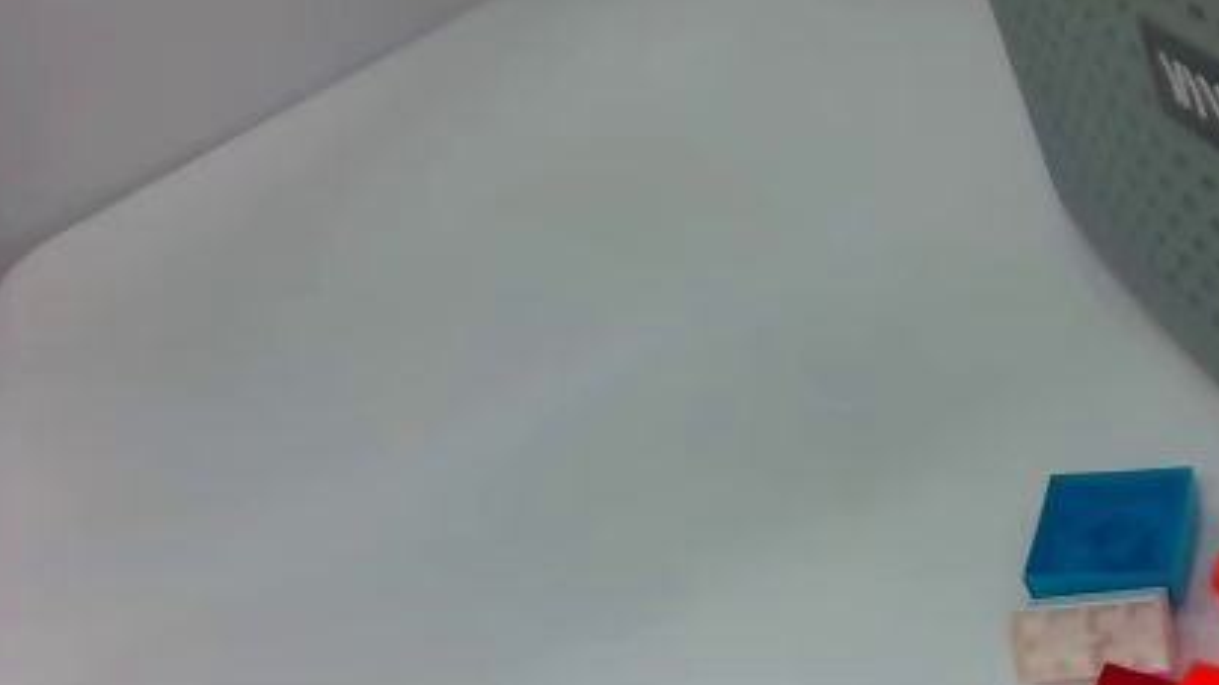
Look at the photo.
- width of the blue block at <1116, 529> in scene: 3.3 cm.
- the blue block at <1116, 529> camera range: 38.2 cm.
